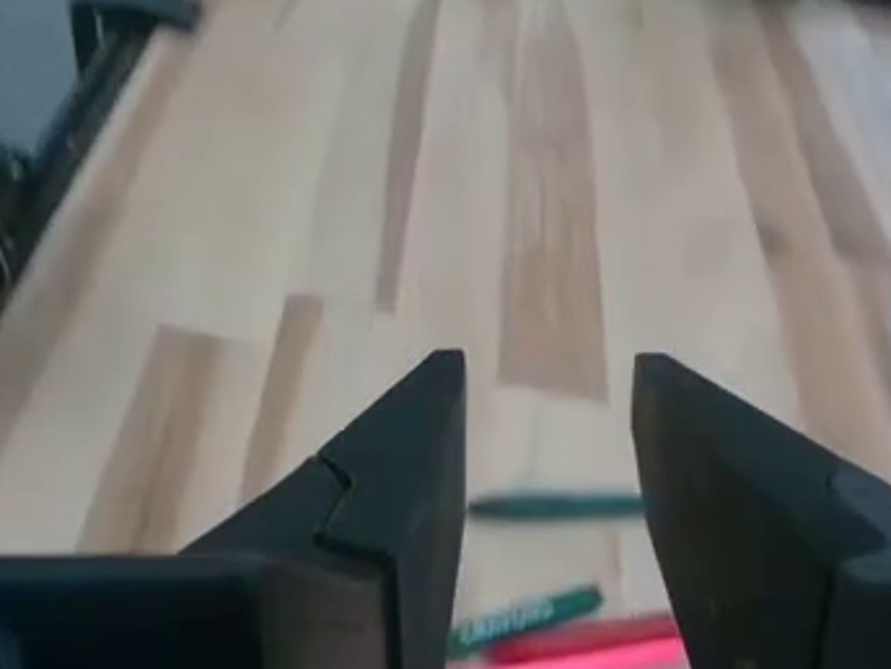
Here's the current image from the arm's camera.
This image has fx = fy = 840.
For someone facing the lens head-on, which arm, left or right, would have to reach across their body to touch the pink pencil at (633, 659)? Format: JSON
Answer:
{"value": "right"}
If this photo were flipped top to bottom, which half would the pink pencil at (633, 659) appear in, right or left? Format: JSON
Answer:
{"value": "right"}
